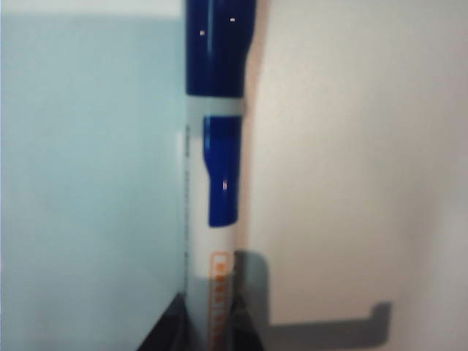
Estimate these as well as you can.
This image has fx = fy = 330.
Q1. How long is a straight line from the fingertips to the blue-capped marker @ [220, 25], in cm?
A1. 7.5 cm, roughly.

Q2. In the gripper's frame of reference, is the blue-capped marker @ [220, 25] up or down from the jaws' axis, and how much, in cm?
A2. You'd move 7.3 cm up.

